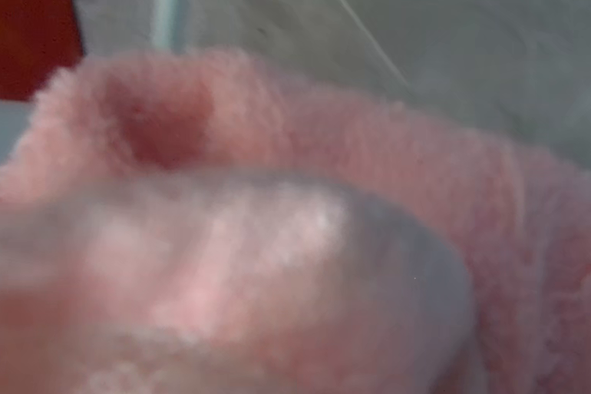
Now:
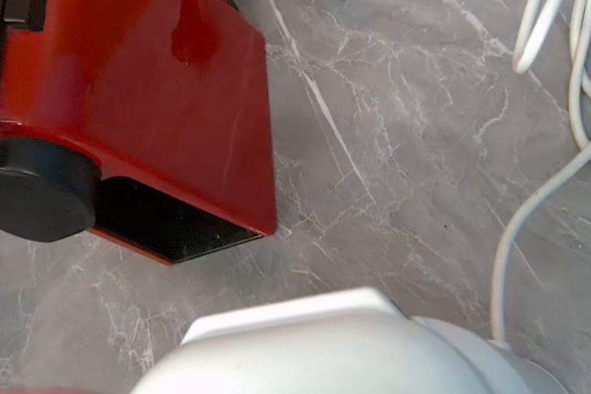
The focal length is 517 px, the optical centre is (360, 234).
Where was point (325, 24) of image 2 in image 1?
out of view
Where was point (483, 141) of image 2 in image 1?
out of view
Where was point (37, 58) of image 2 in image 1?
out of view
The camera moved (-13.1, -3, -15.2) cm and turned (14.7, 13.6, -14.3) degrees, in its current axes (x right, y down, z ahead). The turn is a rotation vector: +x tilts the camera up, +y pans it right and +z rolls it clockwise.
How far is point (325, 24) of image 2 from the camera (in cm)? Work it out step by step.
In image 1: out of view, so can't triangulate
Estimated depth ≈ 44.8 cm
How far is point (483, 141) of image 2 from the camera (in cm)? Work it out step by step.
In image 1: out of view, so can't triangulate
Estimated depth ≈ 35.9 cm
